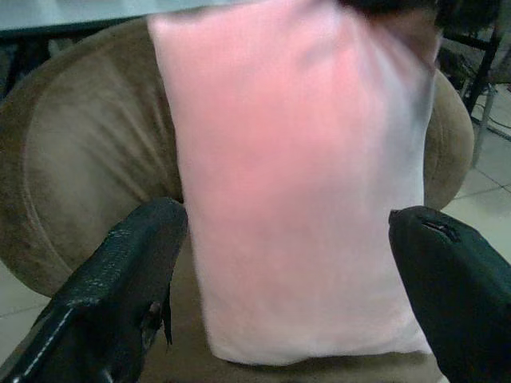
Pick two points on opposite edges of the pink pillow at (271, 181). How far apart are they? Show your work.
True size ≈ 24.3 cm
Endpoints: (183, 189), (421, 170)
Size in pixels = √((421 - 183)² + (189 - 170)²) = 239 px
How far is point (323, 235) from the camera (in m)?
0.310
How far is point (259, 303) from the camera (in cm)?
34.6
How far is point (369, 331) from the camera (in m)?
0.363
